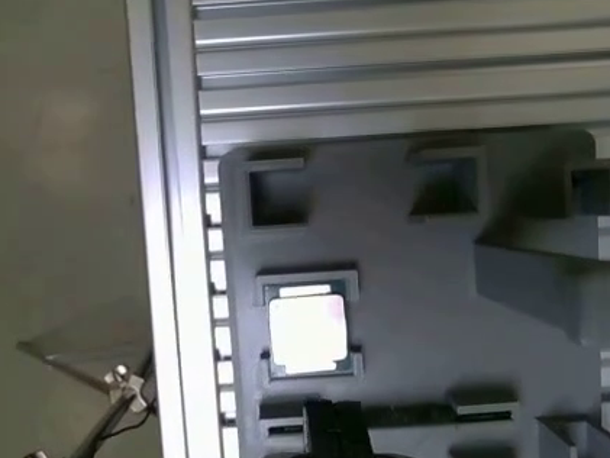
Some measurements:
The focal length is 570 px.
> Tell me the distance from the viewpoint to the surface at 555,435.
Somewhere near 0.314 m.
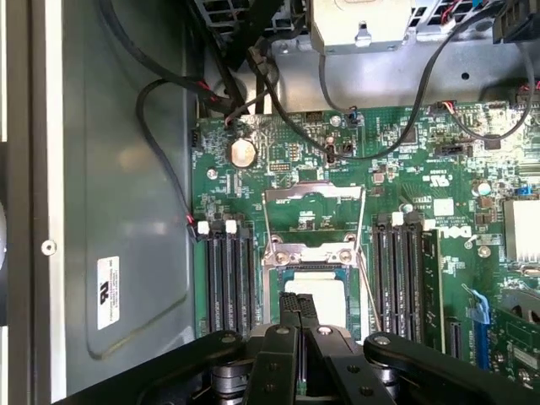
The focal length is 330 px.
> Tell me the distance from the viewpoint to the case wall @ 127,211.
Somewhere near 0.167 m.
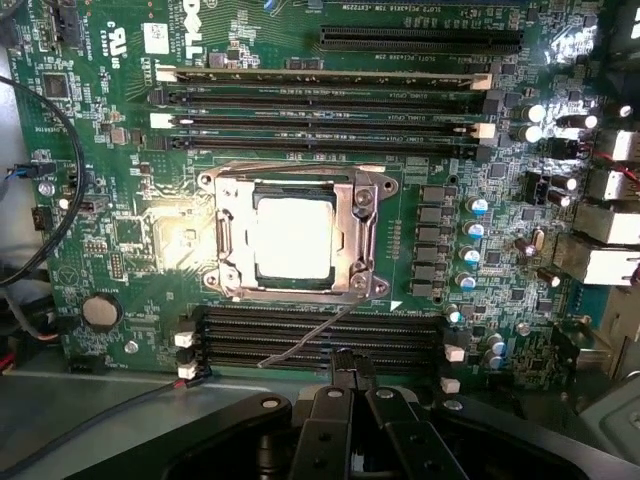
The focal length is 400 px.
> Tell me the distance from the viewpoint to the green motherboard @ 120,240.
Somewhere near 0.217 m.
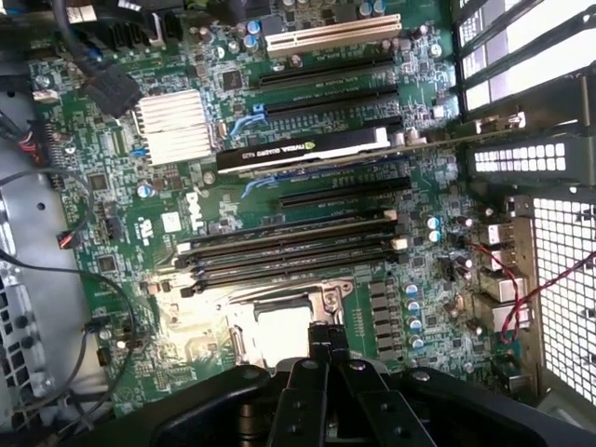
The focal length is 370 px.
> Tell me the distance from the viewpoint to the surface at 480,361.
Somewhere near 0.272 m.
